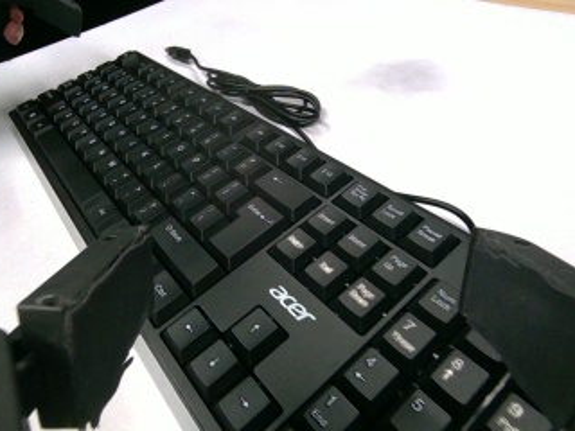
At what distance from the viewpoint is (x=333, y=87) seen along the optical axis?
1.000 feet

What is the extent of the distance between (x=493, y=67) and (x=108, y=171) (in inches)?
10.96

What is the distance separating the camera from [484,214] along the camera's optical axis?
7.60 inches

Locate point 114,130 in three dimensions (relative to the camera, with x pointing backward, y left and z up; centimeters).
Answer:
(-26.7, 12.1, 6.0)

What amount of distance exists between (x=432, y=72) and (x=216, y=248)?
0.223m

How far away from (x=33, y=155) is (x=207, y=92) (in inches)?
5.34

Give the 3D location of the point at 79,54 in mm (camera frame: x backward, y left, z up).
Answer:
(-433, 238, 185)

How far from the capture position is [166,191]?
0.692ft

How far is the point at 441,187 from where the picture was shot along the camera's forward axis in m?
0.210

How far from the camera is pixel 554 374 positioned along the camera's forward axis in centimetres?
7.1

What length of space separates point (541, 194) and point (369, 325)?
0.120m

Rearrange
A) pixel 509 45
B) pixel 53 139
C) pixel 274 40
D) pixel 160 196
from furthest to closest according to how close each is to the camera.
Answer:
1. pixel 274 40
2. pixel 509 45
3. pixel 53 139
4. pixel 160 196

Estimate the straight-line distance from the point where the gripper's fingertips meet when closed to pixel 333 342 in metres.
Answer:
0.051

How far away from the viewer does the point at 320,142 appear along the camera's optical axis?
0.838ft

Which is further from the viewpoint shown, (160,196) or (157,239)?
(160,196)

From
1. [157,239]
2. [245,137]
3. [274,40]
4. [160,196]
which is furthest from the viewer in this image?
[274,40]

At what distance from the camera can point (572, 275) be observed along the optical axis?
0.073m

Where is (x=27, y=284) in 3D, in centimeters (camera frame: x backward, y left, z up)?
(-20.4, 14.2, -3.8)

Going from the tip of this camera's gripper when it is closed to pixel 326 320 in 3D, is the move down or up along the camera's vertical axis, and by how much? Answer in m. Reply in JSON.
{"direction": "down", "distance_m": 0.033}

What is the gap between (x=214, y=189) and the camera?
0.686ft

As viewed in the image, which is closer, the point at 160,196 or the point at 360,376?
the point at 360,376

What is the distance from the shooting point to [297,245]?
171mm

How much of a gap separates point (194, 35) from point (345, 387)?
0.406m

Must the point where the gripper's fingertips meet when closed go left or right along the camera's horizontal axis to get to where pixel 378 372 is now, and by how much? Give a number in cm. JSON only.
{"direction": "right", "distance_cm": 2.7}

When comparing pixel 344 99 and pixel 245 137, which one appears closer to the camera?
pixel 245 137

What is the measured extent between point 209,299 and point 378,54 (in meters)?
0.263

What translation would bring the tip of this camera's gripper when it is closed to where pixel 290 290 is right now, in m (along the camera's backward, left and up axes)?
(-0.048, 0.002, -0.024)
